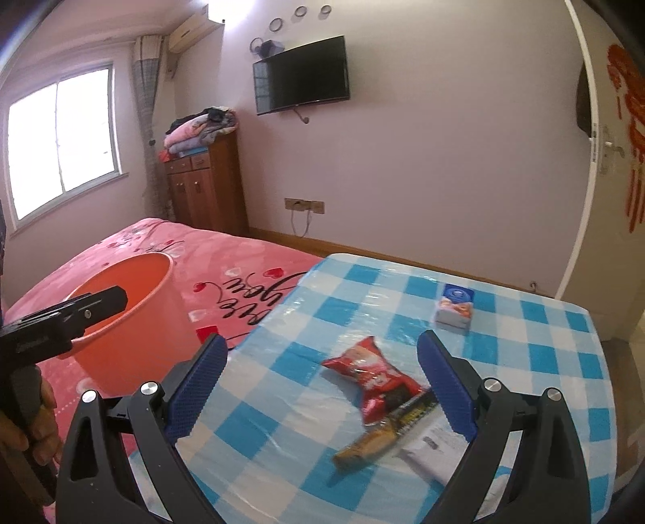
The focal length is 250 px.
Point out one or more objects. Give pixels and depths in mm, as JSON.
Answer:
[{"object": "red snack wrapper", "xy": [375, 379], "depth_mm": 238}, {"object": "bucket", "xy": [145, 334], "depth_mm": 203}, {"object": "gold wrapper", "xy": [375, 439], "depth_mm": 188}, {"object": "wooden cabinet", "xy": [210, 181], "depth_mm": 1731}, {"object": "bed", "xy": [242, 258], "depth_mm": 753}, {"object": "small tissue packet", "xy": [454, 308], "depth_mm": 319}]

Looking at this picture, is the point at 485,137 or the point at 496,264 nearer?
the point at 485,137

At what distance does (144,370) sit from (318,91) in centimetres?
150.6

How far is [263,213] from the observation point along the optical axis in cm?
200.1

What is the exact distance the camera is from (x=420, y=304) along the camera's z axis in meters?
0.37

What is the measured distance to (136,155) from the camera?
6.023ft

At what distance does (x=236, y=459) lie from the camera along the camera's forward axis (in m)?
0.18

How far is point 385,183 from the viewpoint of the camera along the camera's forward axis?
135.5 cm

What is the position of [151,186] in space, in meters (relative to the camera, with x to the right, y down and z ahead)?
(-1.879, -0.877, 2.114)

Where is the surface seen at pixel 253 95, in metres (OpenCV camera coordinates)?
(-0.536, -1.289, 1.482)

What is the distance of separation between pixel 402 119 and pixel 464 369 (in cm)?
137.0

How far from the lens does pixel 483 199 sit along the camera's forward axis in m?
1.08

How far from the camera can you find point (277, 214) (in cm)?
192.7

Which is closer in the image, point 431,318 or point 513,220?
point 431,318

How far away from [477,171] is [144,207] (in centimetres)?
293.3

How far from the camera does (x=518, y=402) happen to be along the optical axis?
53mm

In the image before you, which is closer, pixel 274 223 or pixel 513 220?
pixel 513 220

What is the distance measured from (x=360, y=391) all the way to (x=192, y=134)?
1.91 m
